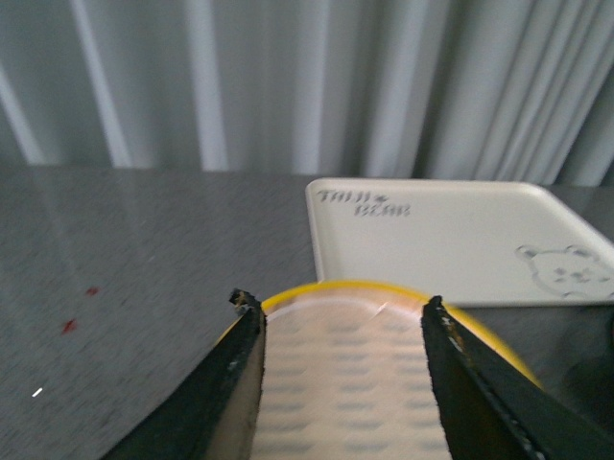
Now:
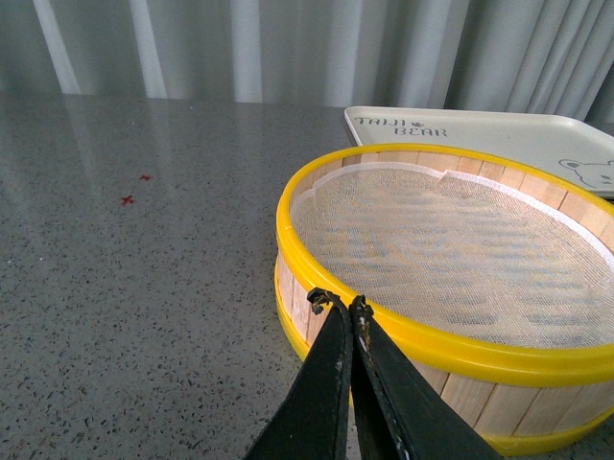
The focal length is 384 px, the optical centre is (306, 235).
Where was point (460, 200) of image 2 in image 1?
[395, 337]
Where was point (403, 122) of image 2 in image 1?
[367, 196]
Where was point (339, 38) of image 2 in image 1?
[302, 112]
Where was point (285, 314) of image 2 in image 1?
out of view
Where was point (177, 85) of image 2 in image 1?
[142, 153]
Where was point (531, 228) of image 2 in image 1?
hidden
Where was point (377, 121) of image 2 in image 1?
[341, 195]
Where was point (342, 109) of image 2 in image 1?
[307, 181]
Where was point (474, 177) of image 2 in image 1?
[410, 314]
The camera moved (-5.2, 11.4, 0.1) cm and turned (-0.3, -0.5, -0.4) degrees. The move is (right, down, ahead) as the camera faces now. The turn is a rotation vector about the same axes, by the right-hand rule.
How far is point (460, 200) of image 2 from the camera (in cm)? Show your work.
In image 1: (395, 337)
Lens distortion: small
Corrected for the turn = (395, 337) rotated by (0.3, 0.5, 0.4) degrees = (398, 336)
Parallax in y = 336 - 200 = 136 px
Pixels from centre = 336 - 235 = 101 px
Depth = (focal length · move down - pixels from centre · move ahead) / parallax = (384 · 11.4 - 101 · 0.1) / 136 = (4377.6 - 10.1) / 136 = 4367.5 / 136 = 32.1 cm
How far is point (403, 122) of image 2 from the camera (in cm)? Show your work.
In image 1: (367, 196)
Lens distortion: small
Corrected for the turn = (367, 196) rotated by (0.3, 0.5, 0.4) degrees = (371, 194)
Parallax in y = 194 - 122 = 72 px
Pixels from centre = 194 - 235 = -41 px
Depth = (focal length · move down - pixels from centre · move ahead) / parallax = (384 · 11.4 - (-41) · 0.1) / 72 = (4377.6 - (-4.1)) / 72 = 4381.7 / 72 = 60.9 cm
